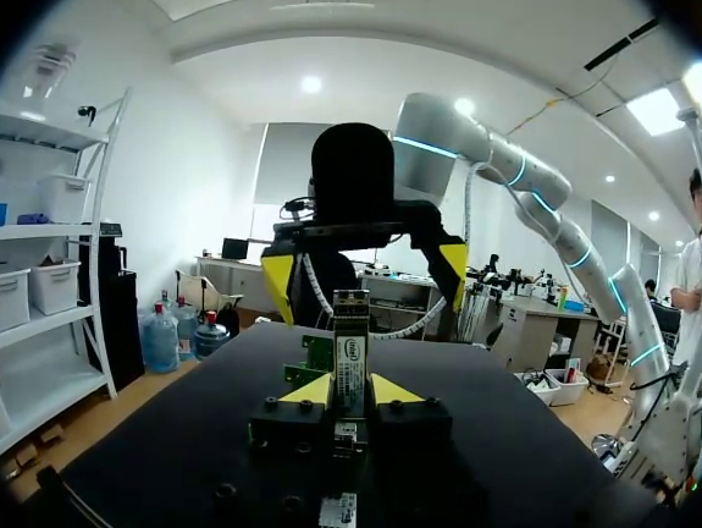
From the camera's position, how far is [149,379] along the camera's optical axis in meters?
1.197

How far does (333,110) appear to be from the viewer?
2605mm

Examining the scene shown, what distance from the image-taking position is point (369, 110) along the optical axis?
2.512 m

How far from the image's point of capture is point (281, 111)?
2.676 metres

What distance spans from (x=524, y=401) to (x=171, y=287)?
272.6cm

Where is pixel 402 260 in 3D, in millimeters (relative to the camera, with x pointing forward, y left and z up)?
(3025, -611, 39)

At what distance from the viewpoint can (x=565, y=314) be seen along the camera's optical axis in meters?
1.569

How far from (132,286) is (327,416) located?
5.738ft

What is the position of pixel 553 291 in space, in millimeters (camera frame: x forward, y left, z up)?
(2314, -2379, -281)

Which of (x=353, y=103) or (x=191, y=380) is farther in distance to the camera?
(x=353, y=103)

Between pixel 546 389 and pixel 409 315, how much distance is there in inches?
68.40

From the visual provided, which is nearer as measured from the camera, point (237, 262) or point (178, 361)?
point (178, 361)

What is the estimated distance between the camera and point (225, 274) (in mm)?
3138

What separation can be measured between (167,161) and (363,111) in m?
2.112

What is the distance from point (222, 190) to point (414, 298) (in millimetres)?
2678

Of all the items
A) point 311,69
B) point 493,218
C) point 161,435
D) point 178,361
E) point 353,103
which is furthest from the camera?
point 493,218

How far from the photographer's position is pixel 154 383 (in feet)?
3.885

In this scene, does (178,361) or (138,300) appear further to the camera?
(138,300)

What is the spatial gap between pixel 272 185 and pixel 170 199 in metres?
1.409

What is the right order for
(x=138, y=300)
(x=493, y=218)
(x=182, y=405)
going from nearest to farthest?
1. (x=182, y=405)
2. (x=138, y=300)
3. (x=493, y=218)

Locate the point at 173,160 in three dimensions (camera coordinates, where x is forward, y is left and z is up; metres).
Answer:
(1.856, 1.655, 1.000)

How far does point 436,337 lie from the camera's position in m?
2.916

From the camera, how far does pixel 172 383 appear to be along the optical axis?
12.31 inches
